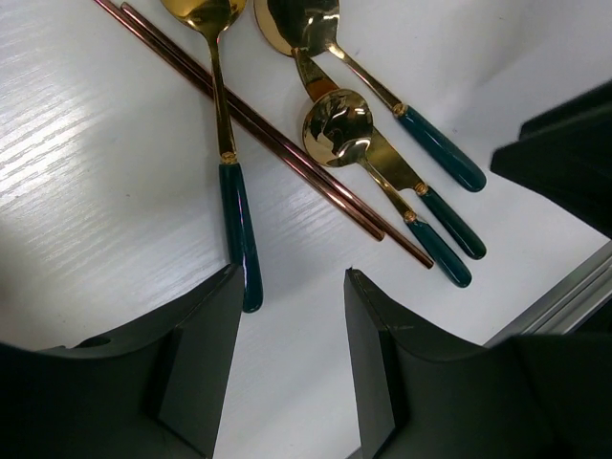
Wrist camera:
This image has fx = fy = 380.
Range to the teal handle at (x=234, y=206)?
18.5 centimeters

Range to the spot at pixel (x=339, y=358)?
25.9 centimeters

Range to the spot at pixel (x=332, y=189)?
21.5 centimeters

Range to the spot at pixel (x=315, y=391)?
25.9 centimeters

